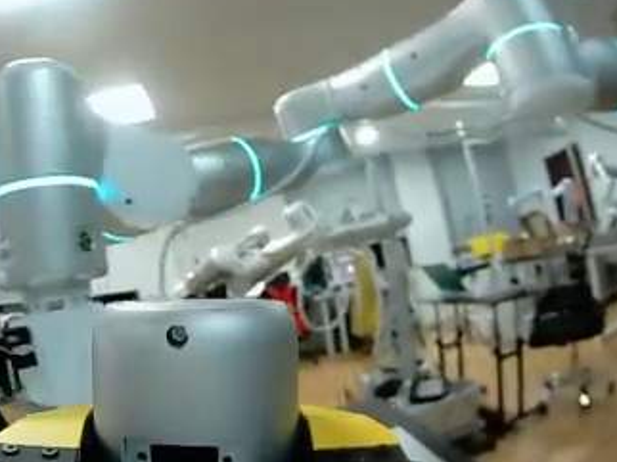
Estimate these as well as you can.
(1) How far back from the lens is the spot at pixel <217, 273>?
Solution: 1.59 metres
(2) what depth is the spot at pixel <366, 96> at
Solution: 0.60 metres
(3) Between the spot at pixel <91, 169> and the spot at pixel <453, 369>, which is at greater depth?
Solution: The spot at pixel <453, 369>
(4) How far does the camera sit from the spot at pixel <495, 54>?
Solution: 0.46 metres
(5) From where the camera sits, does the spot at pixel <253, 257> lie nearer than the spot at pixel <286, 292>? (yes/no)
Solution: Yes
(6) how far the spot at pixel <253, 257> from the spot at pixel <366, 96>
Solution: 1.04 metres
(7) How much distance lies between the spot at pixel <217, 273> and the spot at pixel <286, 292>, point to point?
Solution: 2.86 metres
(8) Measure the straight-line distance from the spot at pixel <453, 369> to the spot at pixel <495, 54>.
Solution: 2.66 metres
